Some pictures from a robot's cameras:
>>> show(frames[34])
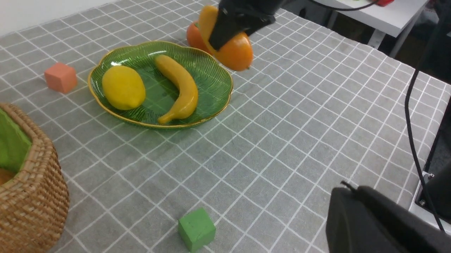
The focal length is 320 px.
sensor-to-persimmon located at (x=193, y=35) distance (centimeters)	66.6
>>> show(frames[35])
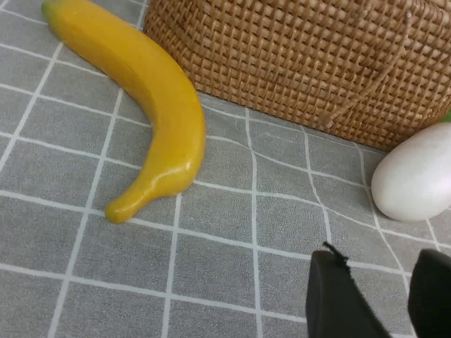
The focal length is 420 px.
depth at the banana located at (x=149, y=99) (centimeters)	28.2
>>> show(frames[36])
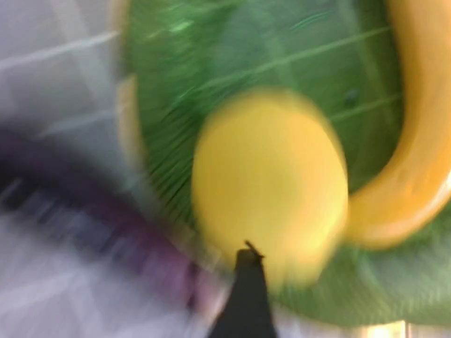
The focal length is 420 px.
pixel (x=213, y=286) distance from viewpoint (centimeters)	21.3
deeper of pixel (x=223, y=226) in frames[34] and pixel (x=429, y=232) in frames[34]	pixel (x=223, y=226) in frames[34]
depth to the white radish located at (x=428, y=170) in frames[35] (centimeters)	30.1
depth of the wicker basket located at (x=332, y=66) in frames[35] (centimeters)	30.2
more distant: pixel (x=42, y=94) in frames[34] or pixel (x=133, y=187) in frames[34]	pixel (x=42, y=94) in frames[34]
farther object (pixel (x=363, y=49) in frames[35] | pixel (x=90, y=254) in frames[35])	pixel (x=363, y=49) in frames[35]
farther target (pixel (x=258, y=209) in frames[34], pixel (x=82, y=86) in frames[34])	pixel (x=82, y=86) in frames[34]
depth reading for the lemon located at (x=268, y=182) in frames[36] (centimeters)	16.6
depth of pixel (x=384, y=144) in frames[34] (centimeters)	58.0
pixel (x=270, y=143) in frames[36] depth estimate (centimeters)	16.8
